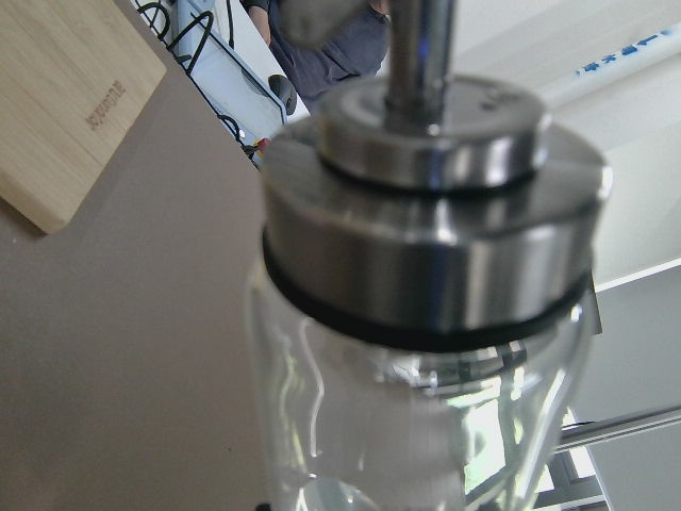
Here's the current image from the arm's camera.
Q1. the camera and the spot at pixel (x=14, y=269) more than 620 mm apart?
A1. No.

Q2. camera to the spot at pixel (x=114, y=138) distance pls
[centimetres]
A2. Approximately 36 cm.

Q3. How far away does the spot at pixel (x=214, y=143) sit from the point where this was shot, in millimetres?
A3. Approximately 533 mm.

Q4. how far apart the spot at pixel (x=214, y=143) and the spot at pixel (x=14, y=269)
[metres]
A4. Approximately 0.30 m.

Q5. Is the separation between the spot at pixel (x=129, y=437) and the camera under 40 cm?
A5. Yes.

